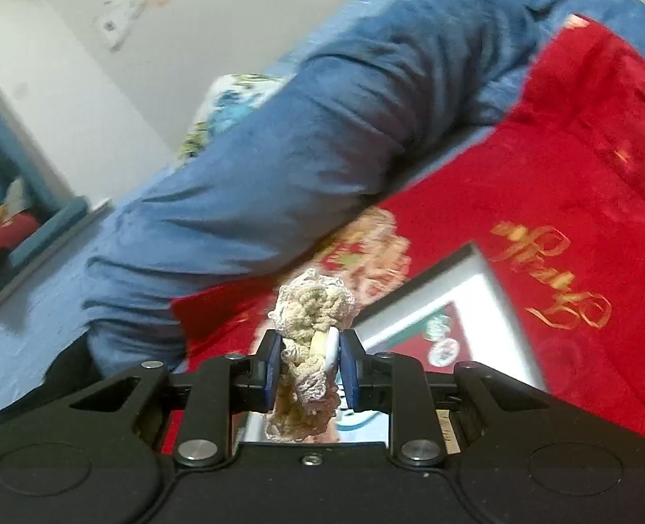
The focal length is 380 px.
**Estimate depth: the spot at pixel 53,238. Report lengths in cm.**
95.0 centimetres

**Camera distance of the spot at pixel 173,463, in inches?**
2.1 inches

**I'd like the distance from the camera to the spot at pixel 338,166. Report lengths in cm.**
63.3 centimetres

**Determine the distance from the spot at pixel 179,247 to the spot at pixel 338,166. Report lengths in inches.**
13.4 inches

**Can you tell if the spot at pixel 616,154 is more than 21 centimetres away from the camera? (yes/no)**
yes

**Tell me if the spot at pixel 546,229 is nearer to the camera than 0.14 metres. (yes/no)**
no

